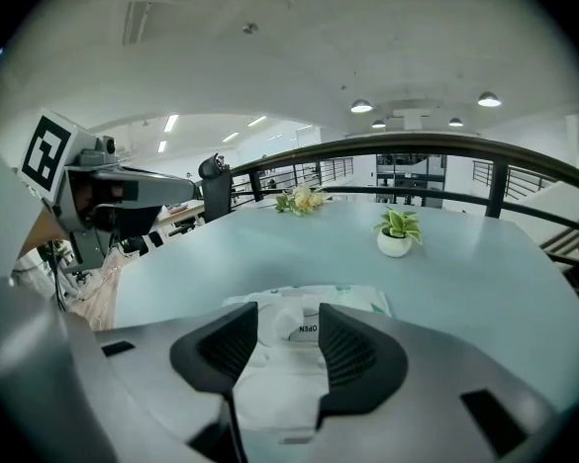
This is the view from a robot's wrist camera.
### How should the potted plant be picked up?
Grip it gently around its round white pot and keep it upright, without pulling on the leaves.

### Not the pixel distance, the real one: how far is the point at 251,229 from the soft white wet-wipe pack at 354,301 (centimetres)?
39.3 cm

### What's the 3D distance the point at 369,226 to the point at 227,206 (centimetres)?
102.1 cm

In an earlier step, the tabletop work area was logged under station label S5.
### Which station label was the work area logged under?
The work area was logged under station label S5.

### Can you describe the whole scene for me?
A gripper with black ridged fingers is over a pale blue-grey table, with a white soft pack in front of it. A small potted plant and some flowers sit farther back on the table. Behind them are a dark railing and a bright, white-walled indoor space with ceiling lamps.

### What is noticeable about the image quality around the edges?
Wide-angle distortion with dark corners.

### What's the distance to the point at 244,141 from the camera position (centimetres)?
566.2 cm

### Can you tell me which is farther away, the point at 369,226 or the soft white wet-wipe pack at 354,301?
the point at 369,226

